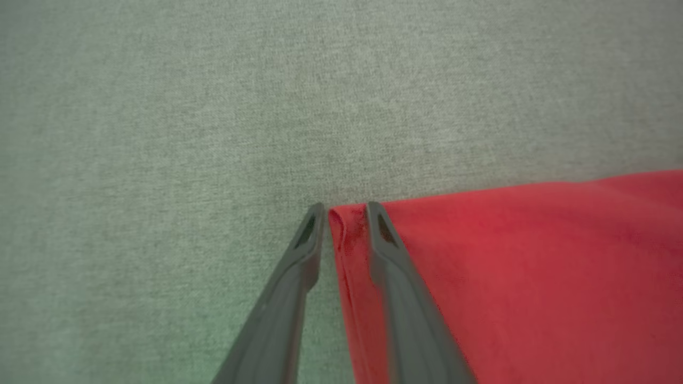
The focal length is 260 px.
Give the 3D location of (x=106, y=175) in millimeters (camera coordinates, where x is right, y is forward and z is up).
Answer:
(-104, 109, 12)

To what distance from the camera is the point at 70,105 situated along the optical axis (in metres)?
0.118

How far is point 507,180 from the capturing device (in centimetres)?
10.4

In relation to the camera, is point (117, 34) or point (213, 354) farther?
point (117, 34)

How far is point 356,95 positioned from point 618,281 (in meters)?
0.130

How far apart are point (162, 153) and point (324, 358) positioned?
10.8cm

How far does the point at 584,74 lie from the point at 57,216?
249 mm

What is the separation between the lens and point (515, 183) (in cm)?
10.4

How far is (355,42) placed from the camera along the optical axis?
120 millimetres

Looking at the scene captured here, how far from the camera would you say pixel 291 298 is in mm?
66

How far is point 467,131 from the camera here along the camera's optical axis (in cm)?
10.9

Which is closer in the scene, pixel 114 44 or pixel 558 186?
pixel 558 186

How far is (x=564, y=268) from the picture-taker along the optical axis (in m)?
0.097

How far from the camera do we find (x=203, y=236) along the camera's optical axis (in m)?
0.102

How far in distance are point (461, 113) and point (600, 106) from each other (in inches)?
2.62

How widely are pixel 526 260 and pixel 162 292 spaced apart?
0.142 meters

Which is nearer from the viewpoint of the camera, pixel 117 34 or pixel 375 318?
pixel 375 318

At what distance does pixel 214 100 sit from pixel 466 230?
12.2 cm

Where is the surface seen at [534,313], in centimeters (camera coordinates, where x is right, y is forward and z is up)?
(7.1, 9.3, -4.1)

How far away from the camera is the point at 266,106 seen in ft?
0.371

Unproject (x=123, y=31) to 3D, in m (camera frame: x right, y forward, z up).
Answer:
(-0.116, 0.127, 0.090)
